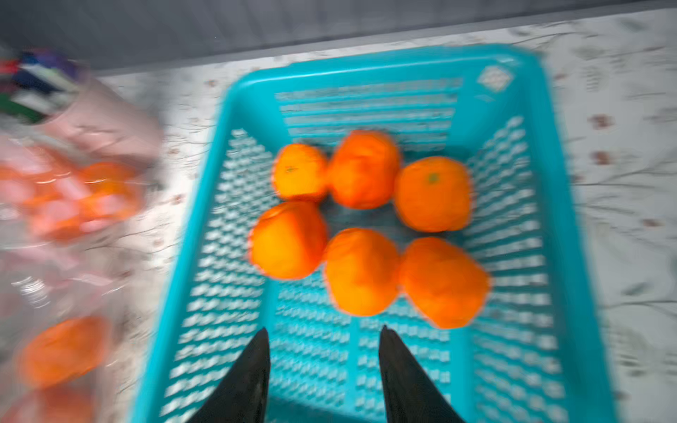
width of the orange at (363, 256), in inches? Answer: 2.4 in
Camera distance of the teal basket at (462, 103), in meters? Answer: 0.219 m
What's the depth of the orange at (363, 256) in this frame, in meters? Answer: 0.196 m
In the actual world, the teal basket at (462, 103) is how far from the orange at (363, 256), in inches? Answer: 6.3 in
